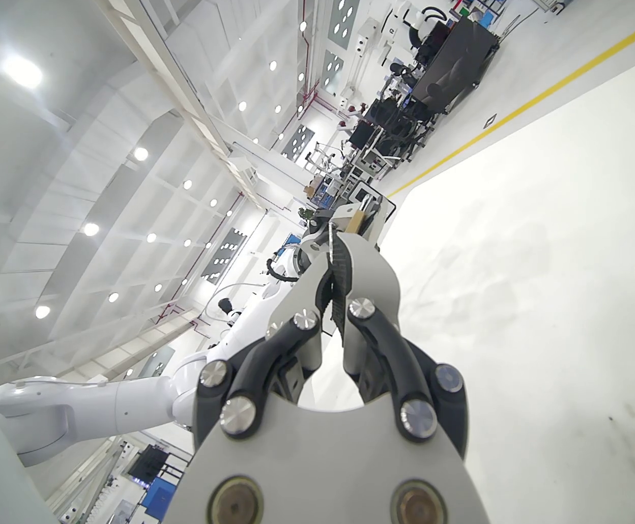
Operator: how far away is the lock @ column 354, row 221 from the camera in this shot
I need it in metres.
Robot: approx. 0.2 m
Operator: Q: distance between the spot at pixel column 384, row 110 and the spot at pixel column 294, row 330, in metres?
Robot: approx. 4.3 m
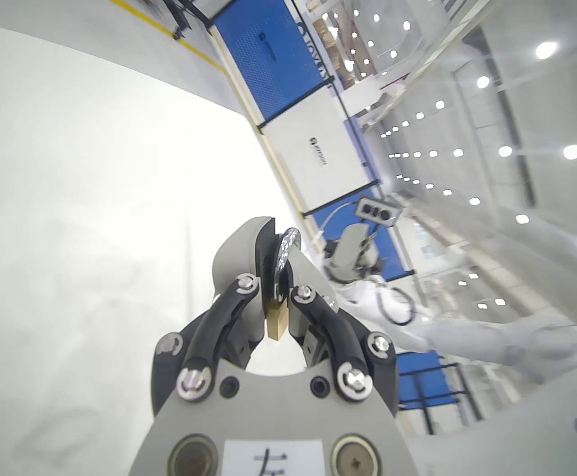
Operator: Q: distance between the spot at pixel column 335, row 163 and the silver shackle @ column 287, row 245, in metres?
Robot: approx. 2.9 m
